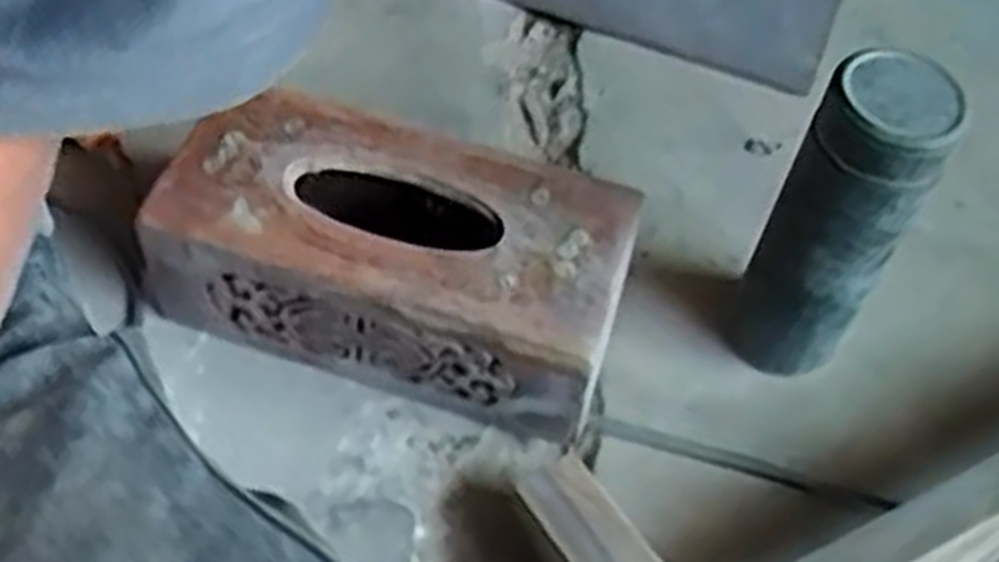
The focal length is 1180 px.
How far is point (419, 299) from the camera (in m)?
0.641
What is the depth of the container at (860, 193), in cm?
66.7
